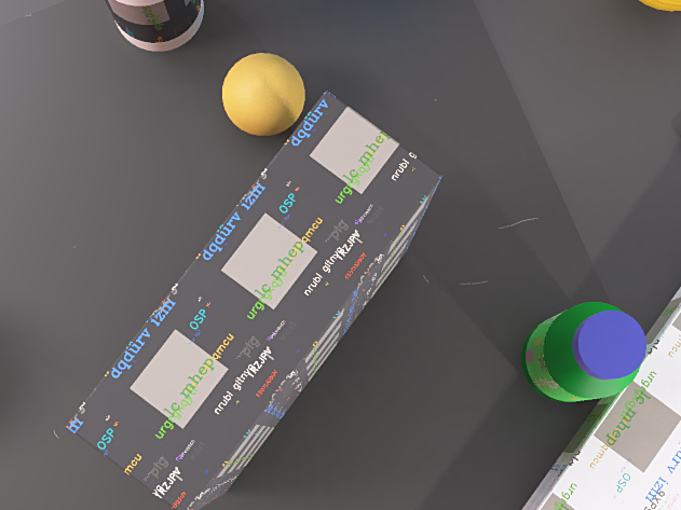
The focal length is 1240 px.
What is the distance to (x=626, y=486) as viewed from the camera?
0.603 metres

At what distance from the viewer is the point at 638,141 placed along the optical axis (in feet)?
2.187

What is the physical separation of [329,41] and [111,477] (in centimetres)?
25.7

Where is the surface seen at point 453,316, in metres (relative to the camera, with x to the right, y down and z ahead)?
(0.060, 0.032, 0.650)

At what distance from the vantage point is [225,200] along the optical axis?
656 mm

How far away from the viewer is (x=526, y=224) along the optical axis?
65.8 centimetres

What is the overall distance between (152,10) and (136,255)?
0.424 feet

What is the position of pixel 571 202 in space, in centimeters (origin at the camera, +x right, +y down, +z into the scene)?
(12.4, -2.8, 66.1)

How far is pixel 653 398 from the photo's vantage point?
610 millimetres

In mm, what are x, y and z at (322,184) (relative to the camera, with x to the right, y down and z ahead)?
(-7, -26, 459)

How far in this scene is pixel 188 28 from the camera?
0.653 m

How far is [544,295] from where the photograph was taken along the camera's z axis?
2.140 feet

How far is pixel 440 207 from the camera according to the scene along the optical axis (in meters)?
0.658

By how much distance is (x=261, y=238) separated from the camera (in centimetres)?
45.6
